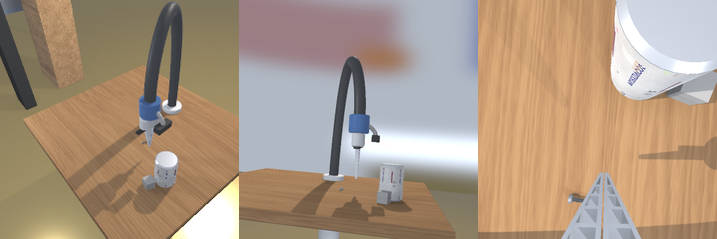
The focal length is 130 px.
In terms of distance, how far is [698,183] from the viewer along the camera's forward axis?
0.164m

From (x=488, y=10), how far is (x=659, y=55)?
0.775 ft

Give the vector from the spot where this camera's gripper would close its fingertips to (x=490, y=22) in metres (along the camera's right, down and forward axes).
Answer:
(-0.144, -0.179, 0.057)

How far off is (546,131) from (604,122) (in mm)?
77

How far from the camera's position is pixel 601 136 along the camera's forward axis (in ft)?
0.565

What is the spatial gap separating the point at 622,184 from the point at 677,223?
3.59 inches

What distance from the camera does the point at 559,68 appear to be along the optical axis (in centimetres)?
17.5

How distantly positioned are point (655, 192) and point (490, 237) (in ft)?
0.750

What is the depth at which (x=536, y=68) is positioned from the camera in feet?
0.582

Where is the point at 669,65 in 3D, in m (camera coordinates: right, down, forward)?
(0.035, -0.026, 0.061)

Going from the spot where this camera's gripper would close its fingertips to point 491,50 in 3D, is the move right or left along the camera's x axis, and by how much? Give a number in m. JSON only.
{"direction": "left", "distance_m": 0.143}

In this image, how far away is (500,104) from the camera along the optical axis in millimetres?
182

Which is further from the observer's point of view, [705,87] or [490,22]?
[490,22]

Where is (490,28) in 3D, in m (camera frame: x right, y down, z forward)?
(-0.138, -0.119, 0.181)

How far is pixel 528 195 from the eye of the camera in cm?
18.1

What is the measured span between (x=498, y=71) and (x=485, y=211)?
0.614ft

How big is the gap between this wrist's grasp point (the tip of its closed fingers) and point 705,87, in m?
0.140

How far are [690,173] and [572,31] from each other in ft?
0.796

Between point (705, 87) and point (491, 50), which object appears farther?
point (491, 50)

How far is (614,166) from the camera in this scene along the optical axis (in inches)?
6.76

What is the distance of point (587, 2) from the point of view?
171 mm

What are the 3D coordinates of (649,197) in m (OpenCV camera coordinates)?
(0.070, 0.104, 0.169)

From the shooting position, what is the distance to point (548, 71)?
6.93 inches
